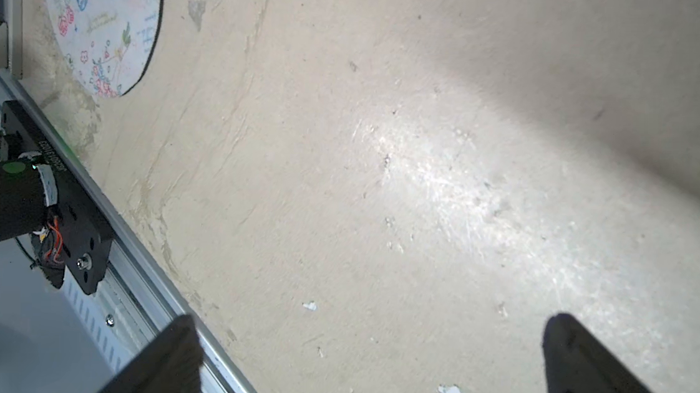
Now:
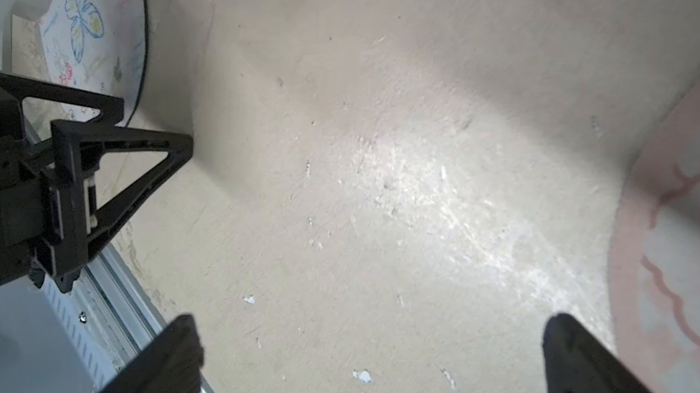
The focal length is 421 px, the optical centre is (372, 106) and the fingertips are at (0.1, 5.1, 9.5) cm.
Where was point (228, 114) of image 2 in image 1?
[286, 103]
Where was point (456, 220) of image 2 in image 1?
[580, 222]
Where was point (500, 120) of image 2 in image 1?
[644, 109]
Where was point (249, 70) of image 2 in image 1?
[313, 54]
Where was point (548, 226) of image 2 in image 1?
out of view
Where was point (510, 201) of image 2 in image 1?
[653, 202]
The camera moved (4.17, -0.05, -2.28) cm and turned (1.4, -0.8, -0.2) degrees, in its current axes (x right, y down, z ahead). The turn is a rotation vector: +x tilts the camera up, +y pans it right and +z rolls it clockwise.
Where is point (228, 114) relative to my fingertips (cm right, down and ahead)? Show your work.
Same point in image 1: (286, 103)
Lens distortion: small
With the camera's turn undone = (286, 103) rotated by (-1.4, 0.8, 0.2) degrees = (292, 113)
Disparity in x = 292 - 228 = 64 px
Pixels from centre = 292 - 372 = -80 px
Depth = (focal length × move right - pixels from centre × move ahead) / disparity = (421 × 4.17 - (-80) × (-2.28)) / 64 = (1755.57 - 182.4) / 64 = 1573.17 / 64 = 24.6 cm
Right of the camera = (x - centre x) × depth / focal length = (228 - 372) × 24.6 / 421 = -8.4 cm
Down from the camera = (y - centre y) × depth / focal length = (114 - 106) × 24.6 / 421 = 0.5 cm
From the fingertips = (right, down, depth) - fingertips = (-8.4, 0.5, 24.6) - (0.1, 5.1, 9.5) = (-8.5, -4.6, 15.1) cm
Between the fingers? no
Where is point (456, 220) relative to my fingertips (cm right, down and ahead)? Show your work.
Same point in image 1: (580, 222)
Lens distortion: small
With the camera's turn undone = (580, 222) rotated by (-1.4, 0.8, 0.2) degrees = (588, 235)
Disparity in x = 588 - 456 = 132 px
Pixels from centre = 588 - 372 = 216 px
Depth = (focal length × move right - pixels from centre × move ahead) / disparity = (421 × 4.17 - 216 × (-2.28)) / 132 = (1755.57 - (-492.48)) / 132 = 2248.05 / 132 = 17.0 cm
Right of the camera ≈ 3.4 cm
Down from the camera ≈ 4.3 cm
From the fingertips = (right, down, depth) - fingertips = (3.4, 4.3, 17.0) - (0.1, 5.1, 9.5) = (3.3, -0.8, 7.5) cm
Between the fingers? no
